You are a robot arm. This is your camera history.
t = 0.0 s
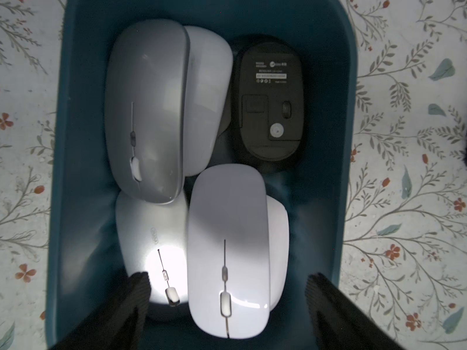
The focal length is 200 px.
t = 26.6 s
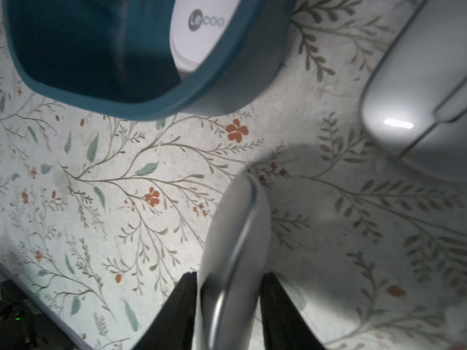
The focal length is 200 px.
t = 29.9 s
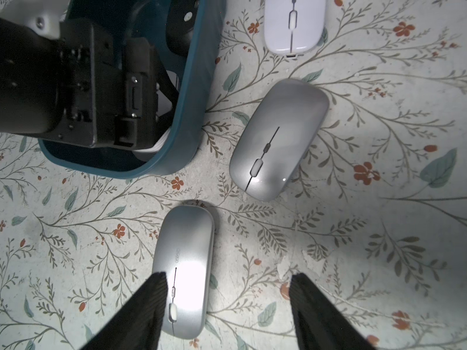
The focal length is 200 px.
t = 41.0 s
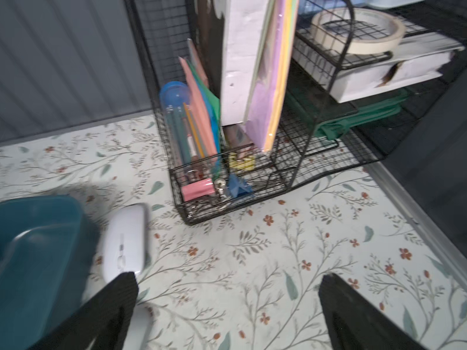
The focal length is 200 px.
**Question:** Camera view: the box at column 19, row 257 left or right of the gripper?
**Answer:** Left.

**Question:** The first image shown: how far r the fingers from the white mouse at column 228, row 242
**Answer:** 3.5 centimetres.

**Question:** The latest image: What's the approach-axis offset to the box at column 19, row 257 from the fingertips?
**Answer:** 14.9 centimetres.

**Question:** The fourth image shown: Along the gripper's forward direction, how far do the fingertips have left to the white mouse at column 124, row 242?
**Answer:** 15.2 centimetres.

